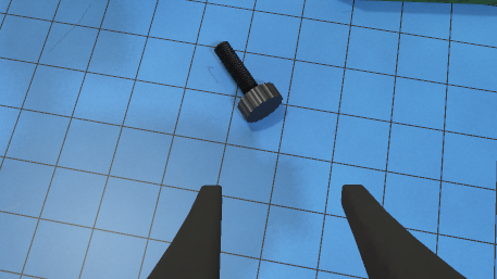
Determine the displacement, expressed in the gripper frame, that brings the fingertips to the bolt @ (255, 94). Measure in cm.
left 0.3 / up 0.2 / forward 7.2
